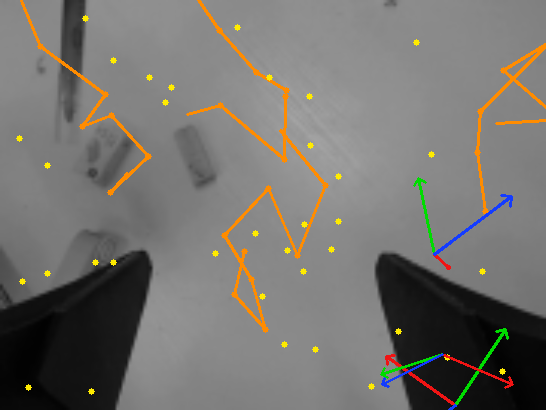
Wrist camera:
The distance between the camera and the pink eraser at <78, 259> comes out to 12.4 in.
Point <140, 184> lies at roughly 14.0 in from the camera.
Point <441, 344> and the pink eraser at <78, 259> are 11.8 in apart.
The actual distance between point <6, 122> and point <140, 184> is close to 6.5 in.
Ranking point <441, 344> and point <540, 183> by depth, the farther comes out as point <540, 183>.
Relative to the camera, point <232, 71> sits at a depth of 14.3 in.
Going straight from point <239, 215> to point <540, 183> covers 9.9 in.
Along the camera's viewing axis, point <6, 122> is 15.1 in out.
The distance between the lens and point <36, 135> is 14.8 in.
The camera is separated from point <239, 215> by 13.4 in.
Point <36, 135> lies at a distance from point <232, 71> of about 8.2 in.
